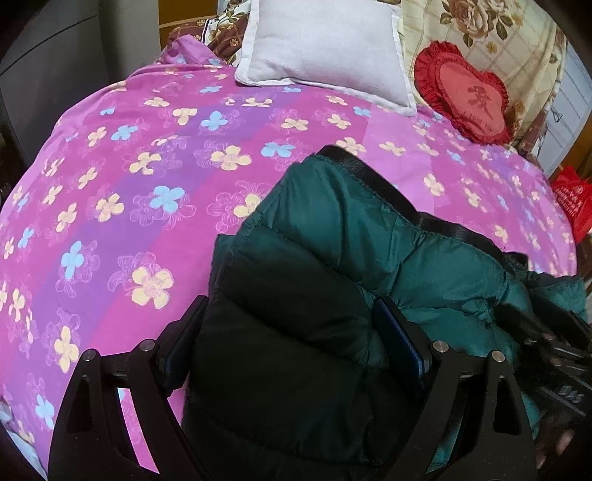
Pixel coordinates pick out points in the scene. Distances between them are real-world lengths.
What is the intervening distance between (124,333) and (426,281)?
0.208 meters

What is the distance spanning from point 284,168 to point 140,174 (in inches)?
6.61

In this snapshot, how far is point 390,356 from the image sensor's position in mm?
84

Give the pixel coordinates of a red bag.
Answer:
[571,199]

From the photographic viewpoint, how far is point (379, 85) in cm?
39.4

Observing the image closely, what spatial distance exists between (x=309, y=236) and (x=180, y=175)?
7.14 inches

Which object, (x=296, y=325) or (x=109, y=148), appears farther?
(x=109, y=148)

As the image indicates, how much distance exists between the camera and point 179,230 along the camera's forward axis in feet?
0.597

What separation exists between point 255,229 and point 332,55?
459 mm

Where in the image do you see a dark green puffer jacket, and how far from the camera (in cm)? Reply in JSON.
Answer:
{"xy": [355, 259], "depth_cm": 11.0}

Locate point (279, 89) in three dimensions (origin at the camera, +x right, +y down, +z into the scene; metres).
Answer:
(-0.025, -0.283, 0.356)

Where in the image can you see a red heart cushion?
[466, 92]

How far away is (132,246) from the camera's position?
167 millimetres

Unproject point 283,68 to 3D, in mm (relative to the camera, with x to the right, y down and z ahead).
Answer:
(-18, -341, 354)

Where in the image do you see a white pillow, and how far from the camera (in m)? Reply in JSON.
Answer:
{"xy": [326, 48], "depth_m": 0.342}

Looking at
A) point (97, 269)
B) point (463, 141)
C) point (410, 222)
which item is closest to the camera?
point (410, 222)

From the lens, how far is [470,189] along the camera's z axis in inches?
11.29

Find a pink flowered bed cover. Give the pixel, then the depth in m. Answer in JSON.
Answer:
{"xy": [147, 177], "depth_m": 0.209}

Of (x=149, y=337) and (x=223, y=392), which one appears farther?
(x=149, y=337)

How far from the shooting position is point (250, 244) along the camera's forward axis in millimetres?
106

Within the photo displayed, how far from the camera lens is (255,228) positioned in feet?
0.358

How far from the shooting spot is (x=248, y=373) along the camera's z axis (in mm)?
78

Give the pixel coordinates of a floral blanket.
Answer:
[499,33]
